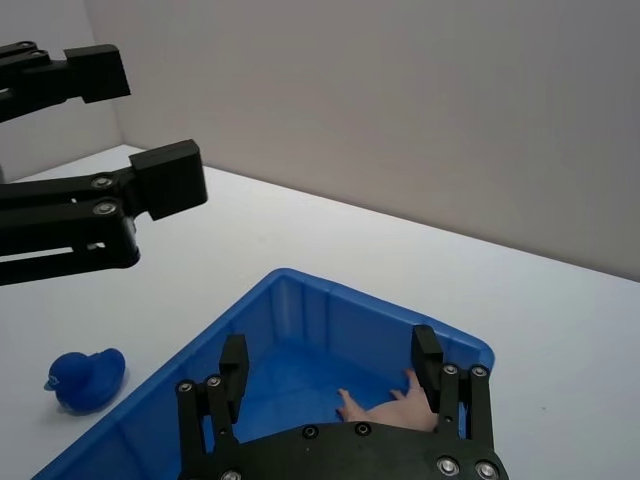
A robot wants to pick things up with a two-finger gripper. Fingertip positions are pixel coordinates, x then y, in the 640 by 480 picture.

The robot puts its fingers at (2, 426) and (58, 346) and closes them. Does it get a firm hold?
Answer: No

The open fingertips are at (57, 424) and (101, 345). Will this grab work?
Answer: Yes

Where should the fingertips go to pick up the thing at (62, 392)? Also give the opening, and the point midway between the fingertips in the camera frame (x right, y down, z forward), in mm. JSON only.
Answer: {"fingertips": [[29, 401], [144, 363]], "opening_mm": 83, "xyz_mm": [-181, 111, 307]}

